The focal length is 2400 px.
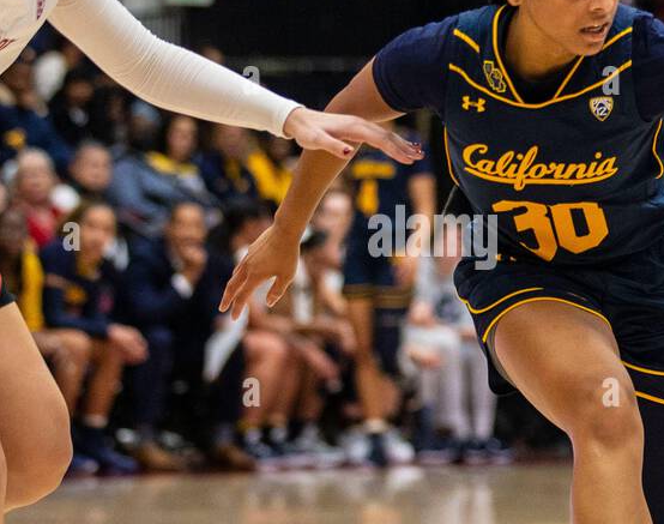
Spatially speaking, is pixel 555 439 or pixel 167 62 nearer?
pixel 167 62

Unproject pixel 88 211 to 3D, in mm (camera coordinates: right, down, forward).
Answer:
(-1251, -258, 12388)

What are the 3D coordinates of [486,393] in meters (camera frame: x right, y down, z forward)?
(0.94, 0.80, 14.57)

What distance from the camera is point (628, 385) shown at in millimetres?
4777

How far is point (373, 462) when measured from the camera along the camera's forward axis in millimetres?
13839

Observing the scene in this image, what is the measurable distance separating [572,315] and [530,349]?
0.13 m

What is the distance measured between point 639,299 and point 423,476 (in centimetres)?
818

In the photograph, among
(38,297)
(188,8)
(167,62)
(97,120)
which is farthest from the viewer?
(188,8)

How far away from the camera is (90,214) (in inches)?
487

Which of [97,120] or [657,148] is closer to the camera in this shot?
[657,148]

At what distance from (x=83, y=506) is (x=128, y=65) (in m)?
5.93

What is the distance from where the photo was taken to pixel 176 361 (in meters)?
13.1

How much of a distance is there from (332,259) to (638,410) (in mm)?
9171

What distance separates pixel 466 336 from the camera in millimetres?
14544

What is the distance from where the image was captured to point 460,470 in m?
13.7

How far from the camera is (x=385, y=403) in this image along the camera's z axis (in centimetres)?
1404

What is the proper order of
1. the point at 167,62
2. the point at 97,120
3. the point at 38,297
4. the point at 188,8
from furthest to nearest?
the point at 188,8
the point at 97,120
the point at 38,297
the point at 167,62

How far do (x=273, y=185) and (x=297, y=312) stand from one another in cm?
111

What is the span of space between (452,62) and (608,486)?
3.06 ft

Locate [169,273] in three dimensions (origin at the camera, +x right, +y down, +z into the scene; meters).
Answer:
(-0.86, 0.06, 12.83)

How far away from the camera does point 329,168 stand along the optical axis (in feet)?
16.1

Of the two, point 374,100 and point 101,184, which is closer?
point 374,100

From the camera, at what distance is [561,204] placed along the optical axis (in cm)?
496
